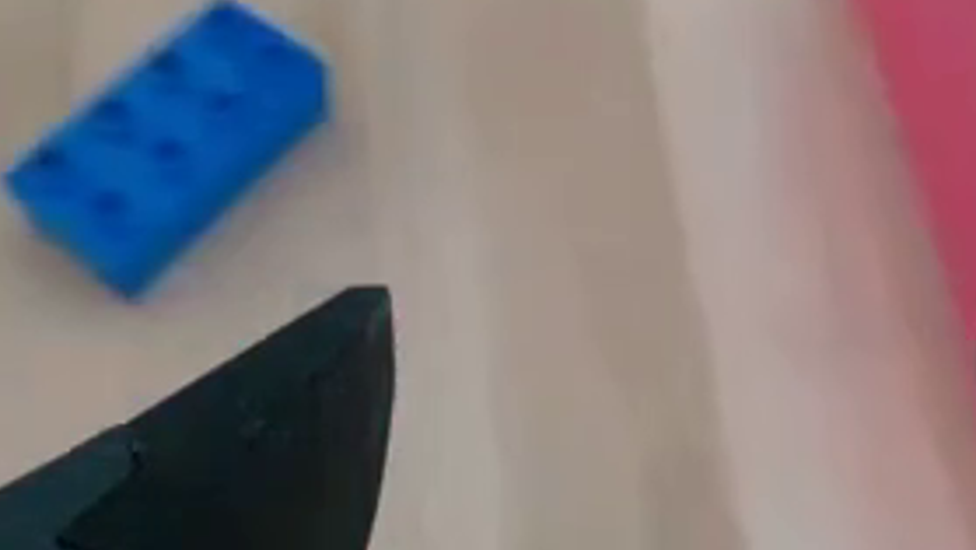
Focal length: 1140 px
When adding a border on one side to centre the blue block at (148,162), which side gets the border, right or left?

left

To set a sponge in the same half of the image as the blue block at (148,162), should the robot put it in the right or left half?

left

